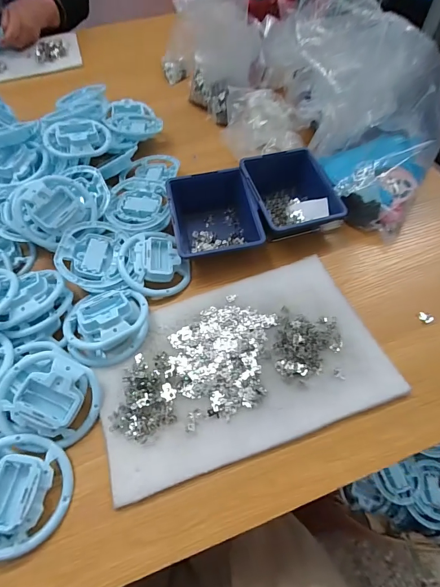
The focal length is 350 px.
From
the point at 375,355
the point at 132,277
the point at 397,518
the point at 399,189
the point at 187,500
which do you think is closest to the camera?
the point at 187,500

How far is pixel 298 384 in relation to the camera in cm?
40.2

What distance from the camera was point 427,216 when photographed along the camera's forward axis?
535mm

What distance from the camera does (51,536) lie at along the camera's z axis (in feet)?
1.103

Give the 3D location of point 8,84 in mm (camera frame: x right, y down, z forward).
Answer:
(-473, -465, 787)

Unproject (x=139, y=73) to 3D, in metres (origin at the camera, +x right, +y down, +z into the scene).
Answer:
(-0.186, -0.507, 0.814)

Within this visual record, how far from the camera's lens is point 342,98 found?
55.2 centimetres

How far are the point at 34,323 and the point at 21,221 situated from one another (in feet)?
0.514

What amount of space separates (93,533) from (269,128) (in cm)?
64.0

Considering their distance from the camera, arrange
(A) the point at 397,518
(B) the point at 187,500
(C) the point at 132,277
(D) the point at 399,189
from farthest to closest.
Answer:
(A) the point at 397,518
(D) the point at 399,189
(C) the point at 132,277
(B) the point at 187,500

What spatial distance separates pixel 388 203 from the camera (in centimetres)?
52.5

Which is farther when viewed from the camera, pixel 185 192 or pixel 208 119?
pixel 208 119

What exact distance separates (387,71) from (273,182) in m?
0.210

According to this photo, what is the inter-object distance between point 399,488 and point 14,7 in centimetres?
136.1

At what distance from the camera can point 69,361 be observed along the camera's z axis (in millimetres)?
395

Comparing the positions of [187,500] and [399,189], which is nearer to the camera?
[187,500]

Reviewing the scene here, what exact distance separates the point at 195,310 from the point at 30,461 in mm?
241

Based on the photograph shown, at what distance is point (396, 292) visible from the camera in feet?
1.541

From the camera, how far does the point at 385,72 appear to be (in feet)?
1.605

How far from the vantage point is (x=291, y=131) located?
0.639m

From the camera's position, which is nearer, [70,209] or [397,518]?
[70,209]

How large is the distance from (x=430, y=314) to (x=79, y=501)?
0.459 m

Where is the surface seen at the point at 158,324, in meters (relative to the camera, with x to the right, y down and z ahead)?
(-0.079, 0.040, 0.456)
